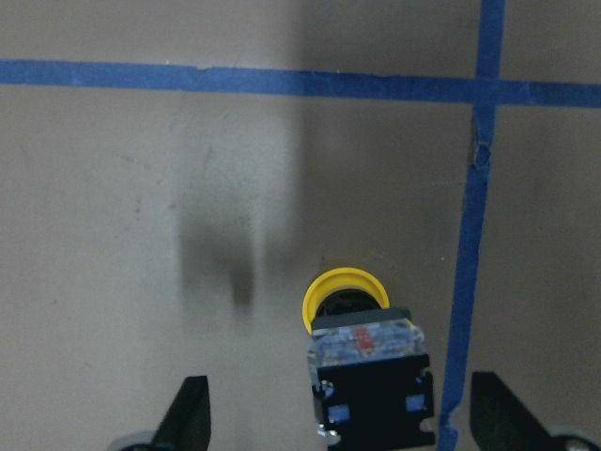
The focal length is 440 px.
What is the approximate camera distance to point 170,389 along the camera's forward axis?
0.206 metres

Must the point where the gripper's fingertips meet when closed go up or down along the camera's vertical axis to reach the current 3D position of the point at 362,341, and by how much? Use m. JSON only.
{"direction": "up", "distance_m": 0.021}

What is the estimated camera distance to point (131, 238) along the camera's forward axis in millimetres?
191

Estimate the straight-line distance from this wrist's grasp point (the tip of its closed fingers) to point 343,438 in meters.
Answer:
0.032

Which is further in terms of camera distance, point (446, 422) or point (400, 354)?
point (446, 422)

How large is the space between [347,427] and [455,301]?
0.317ft

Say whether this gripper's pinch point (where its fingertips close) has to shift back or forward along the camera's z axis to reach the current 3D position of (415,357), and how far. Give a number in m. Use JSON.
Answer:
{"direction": "back", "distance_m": 0.034}

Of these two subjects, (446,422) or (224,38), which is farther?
(446,422)

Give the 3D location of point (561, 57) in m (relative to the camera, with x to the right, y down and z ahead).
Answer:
(0.109, -0.071, 0.183)

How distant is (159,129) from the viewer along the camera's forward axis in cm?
18.3

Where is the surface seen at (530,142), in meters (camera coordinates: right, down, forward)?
(0.099, -0.037, 0.189)

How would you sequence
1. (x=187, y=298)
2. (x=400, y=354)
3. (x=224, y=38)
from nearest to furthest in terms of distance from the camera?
(x=400, y=354)
(x=224, y=38)
(x=187, y=298)

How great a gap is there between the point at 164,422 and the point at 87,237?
10.5cm

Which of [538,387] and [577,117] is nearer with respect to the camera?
[577,117]

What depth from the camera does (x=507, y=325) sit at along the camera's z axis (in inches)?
8.07

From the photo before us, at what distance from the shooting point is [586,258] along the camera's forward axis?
0.656 ft

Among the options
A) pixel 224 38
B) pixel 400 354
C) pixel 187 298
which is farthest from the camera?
pixel 187 298

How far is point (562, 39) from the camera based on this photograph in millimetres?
181

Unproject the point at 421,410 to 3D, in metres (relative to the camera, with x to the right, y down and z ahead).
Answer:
(0.035, 0.054, 0.128)

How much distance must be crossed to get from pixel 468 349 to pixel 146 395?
0.504 feet

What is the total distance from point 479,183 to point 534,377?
0.100 m

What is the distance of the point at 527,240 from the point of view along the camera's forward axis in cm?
19.7

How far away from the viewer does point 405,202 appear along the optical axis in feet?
0.631

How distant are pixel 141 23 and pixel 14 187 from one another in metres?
0.088

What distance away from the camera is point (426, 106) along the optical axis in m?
0.185

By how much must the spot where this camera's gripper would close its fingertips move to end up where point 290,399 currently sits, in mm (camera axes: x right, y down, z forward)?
(-18, 25, 48)

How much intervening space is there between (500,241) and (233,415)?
5.88 inches
